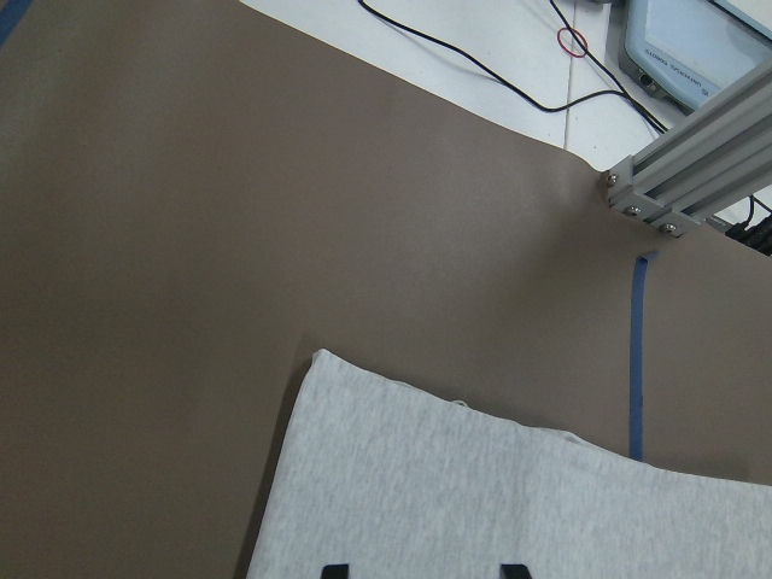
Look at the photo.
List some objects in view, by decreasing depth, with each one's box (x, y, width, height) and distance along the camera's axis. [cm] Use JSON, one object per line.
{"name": "white electronic device", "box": [620, 0, 152, 110], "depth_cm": 66.5}
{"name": "blue tape strip", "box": [630, 252, 27, 209], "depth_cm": 38.5}
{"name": "light gray cloth", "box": [248, 351, 524, 228], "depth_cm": 27.0}

